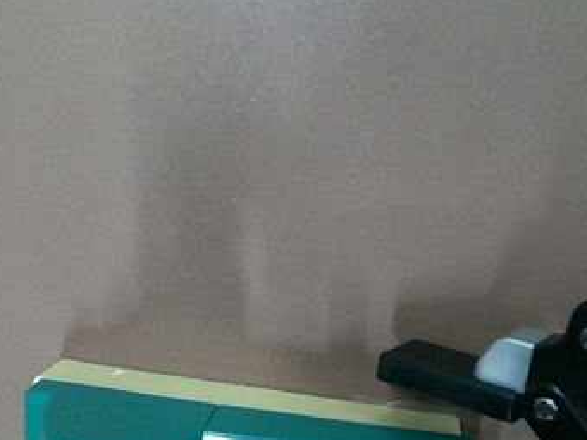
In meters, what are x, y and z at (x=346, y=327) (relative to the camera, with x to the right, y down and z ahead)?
(0.015, 0.030, 0.183)

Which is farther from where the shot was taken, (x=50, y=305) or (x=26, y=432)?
(x=50, y=305)

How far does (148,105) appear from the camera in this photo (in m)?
0.183

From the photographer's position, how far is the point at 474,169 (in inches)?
6.82

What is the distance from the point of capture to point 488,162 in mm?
173

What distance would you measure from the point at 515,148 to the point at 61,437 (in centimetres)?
13.1

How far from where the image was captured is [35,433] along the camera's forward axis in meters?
0.162

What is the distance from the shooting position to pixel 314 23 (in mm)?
175

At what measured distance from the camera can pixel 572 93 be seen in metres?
0.168

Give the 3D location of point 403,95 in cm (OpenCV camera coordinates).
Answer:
(2.8, -3.2, 17.4)

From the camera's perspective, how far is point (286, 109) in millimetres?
178

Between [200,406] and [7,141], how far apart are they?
91 mm

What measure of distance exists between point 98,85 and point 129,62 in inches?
0.41

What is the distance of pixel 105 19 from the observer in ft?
0.597

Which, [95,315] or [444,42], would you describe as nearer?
[444,42]

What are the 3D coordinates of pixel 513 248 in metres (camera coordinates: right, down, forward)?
(0.058, 0.008, 0.174)

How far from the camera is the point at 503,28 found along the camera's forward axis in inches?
6.62

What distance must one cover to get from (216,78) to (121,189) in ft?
0.132

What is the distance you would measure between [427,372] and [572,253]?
5.0 centimetres

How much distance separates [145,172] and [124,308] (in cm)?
3.9

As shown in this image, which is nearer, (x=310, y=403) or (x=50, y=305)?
(x=310, y=403)
